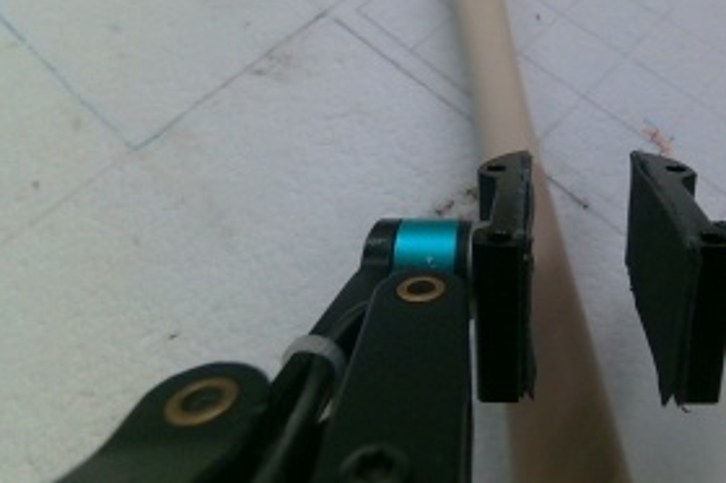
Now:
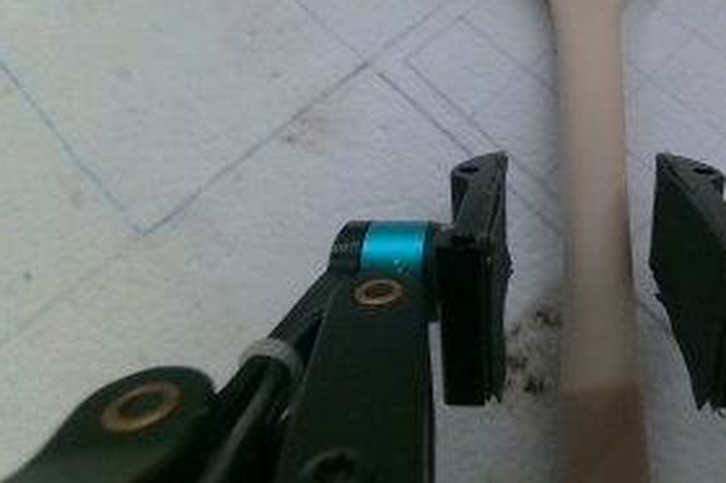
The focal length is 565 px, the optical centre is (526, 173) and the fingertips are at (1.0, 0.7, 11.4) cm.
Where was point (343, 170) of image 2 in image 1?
[306, 93]
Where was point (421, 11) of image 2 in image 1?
out of view
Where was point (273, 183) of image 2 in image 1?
[246, 105]
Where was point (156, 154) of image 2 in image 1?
[145, 88]
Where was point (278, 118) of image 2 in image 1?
[250, 56]
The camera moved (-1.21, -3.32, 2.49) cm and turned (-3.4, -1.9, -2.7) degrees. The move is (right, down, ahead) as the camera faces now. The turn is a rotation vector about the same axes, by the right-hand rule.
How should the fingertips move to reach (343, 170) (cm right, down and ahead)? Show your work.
In image 1: (306, 93)
Lens distortion: small
With the camera's turn undone = (306, 93) rotated by (3.4, 1.9, 2.7) degrees = (330, 50)
Parallax in y = 50 - 170 = -120 px
Pixels from centre = 50 - 173 = -123 px
Depth = (focal length * move down - pixels from centre * move ahead) / parallax = (565 * (-3.32) - (-123) * 2.49) / (-120) = (-1875.8 - (-306.27)) / (-120) = -1569.53 / (-120) = 13.1 cm
Right of the camera = (x - centre x) * depth / focal length = (343 - 526) * 13.1 / 565 = -4.2 cm
Down from the camera = (y - centre y) * depth / focal length = (170 - 173) * 13.1 / 565 = -0.1 cm
From the fingertips = (right, down, depth) - fingertips = (-4.2, -0.1, 13.1) - (1.0, 0.7, 11.4) = (-5.2, -0.8, 1.7) cm
Between the fingers? no
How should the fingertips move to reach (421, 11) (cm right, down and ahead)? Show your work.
In image 1: out of view, so can't triangulate
Estimated depth ≈ 15.0 cm
Right of the camera = (x - centre x) * depth / focal length = (421 - 526) * 15.0 / 565 = -2.8 cm
Down from the camera = (y - centre y) * depth / focal length = (11 - 173) * 15.0 / 565 = -4.3 cm
From the fingertips = (right, down, depth) - fingertips = (-2.8, -4.3, 15.0) - (1.0, 0.7, 11.4) = (-3.8, -5.0, 3.6) cm
Between the fingers? no
